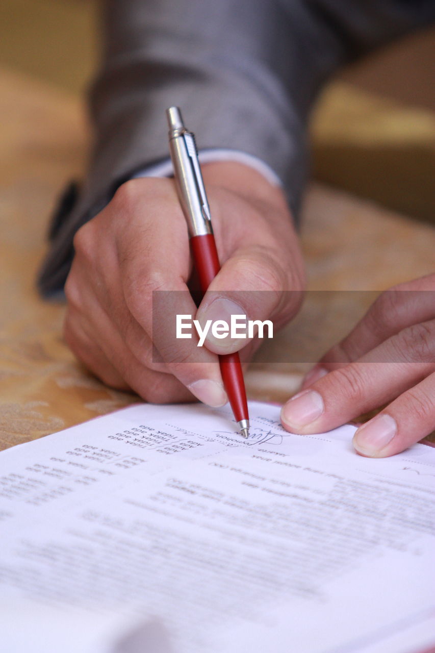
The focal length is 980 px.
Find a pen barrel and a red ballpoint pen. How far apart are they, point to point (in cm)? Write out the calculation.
Pen barrel: pixel (225, 360), depth ≈ 34.6 cm
Red ballpoint pen: pixel (202, 245), depth ≈ 35.5 cm
Difference in the image plane ≈ 4.2 cm
Depth difference = 35.5 − 34.6 = 0.9 cm
Distance = √(difference in the image plane² + depth difference²) = √(4.2² + 0.9²) = 4.3 cm
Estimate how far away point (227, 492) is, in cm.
30.1
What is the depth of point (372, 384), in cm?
34.9
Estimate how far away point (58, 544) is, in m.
0.28
